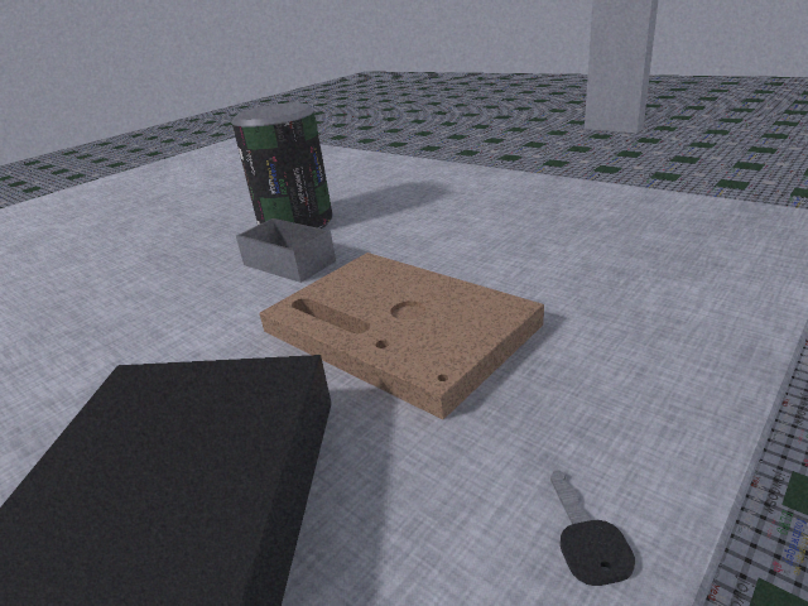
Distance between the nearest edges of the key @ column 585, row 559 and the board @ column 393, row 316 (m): 0.063 meters
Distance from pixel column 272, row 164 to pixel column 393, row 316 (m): 0.210 meters
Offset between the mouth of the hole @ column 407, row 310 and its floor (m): 0.004 meters
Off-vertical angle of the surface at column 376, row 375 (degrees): 1 degree
